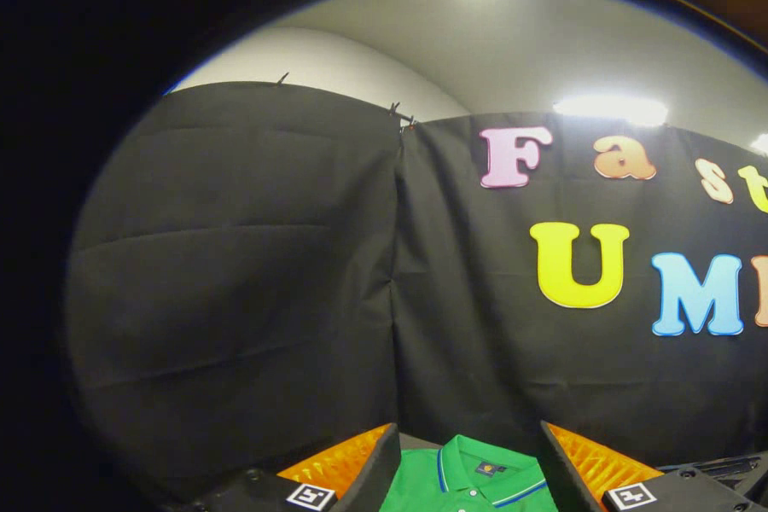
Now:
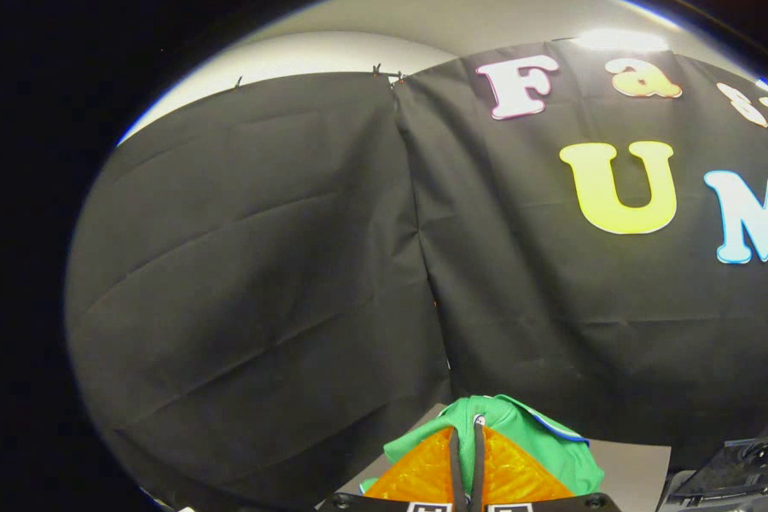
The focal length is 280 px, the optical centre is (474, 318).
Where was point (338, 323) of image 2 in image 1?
[301, 351]
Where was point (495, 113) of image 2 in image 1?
[483, 181]
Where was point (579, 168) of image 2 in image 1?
[544, 245]
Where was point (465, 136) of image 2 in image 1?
[452, 197]
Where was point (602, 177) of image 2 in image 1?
[561, 256]
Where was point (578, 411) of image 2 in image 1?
hidden
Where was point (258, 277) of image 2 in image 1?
[240, 287]
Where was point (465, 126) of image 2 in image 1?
[455, 188]
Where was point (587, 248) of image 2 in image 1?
[538, 318]
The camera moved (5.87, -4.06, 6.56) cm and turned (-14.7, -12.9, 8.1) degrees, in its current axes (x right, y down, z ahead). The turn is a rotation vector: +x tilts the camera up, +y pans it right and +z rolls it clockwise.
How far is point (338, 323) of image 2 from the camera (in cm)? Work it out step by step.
Match in image 1: (301, 351)
Lens distortion: too large to triangulate
Depth: about 69.9 cm
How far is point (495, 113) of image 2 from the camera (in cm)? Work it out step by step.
Match in image 1: (483, 181)
Lens distortion: too large to triangulate
Depth: about 64.3 cm
